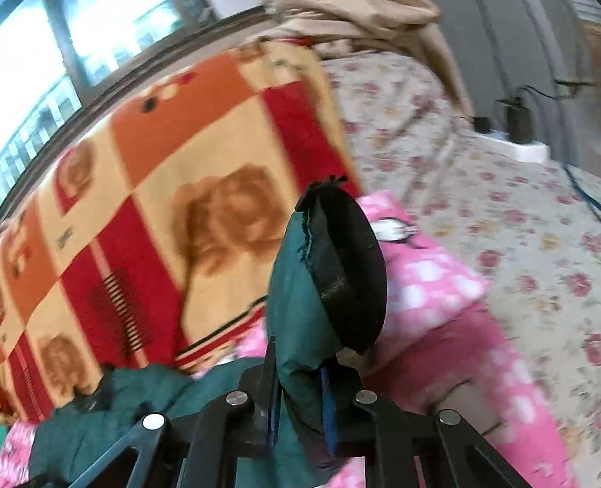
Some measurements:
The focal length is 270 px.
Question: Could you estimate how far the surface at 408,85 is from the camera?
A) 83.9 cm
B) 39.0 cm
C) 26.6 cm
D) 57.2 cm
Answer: B)

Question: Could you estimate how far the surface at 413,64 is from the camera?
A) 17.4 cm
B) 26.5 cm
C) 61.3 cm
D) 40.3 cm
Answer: D)

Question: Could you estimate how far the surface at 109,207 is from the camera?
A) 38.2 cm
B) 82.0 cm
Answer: A)

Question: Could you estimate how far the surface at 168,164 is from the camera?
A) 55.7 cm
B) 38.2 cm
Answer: B)

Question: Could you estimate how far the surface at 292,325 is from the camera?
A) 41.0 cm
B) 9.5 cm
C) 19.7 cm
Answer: B)

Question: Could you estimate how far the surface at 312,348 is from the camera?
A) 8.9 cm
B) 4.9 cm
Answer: A)

